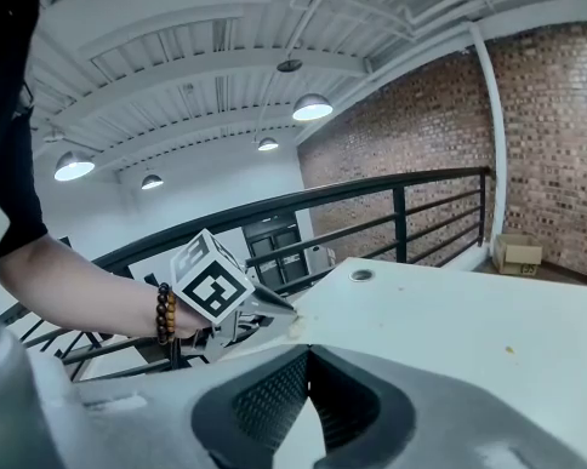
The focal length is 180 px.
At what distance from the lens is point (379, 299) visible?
333 mm

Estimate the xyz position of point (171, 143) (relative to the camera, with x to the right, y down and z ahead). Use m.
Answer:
(-3.383, -2.576, 4.493)

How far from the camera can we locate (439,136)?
1.888 metres

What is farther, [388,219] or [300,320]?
[388,219]

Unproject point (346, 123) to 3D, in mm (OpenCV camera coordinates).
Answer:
(1098, -2455, 3654)

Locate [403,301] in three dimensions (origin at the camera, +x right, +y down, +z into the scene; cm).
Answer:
(21.3, 12.7, 30.6)

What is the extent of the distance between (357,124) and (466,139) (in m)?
2.216

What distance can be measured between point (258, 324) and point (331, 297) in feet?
0.627

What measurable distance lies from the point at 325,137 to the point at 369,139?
1693mm

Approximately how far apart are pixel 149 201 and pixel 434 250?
6.532 meters

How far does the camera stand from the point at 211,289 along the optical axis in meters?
0.191

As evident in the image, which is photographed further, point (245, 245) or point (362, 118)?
point (245, 245)

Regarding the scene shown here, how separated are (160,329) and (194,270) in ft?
0.305

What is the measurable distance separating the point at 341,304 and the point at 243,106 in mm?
5133

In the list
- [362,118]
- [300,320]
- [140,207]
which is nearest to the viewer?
[300,320]

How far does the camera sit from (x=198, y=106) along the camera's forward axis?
136.43 inches

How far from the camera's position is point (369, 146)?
10.601ft

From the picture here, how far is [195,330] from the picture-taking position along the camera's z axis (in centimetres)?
21.5

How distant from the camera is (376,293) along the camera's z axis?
353 millimetres

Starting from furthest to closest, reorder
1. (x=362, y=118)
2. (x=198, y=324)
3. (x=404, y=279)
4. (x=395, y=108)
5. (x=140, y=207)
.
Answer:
(x=140, y=207)
(x=362, y=118)
(x=395, y=108)
(x=404, y=279)
(x=198, y=324)

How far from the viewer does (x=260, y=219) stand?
2.288 ft

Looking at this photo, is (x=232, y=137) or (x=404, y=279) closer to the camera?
(x=404, y=279)

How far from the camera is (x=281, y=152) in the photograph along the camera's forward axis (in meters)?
5.844
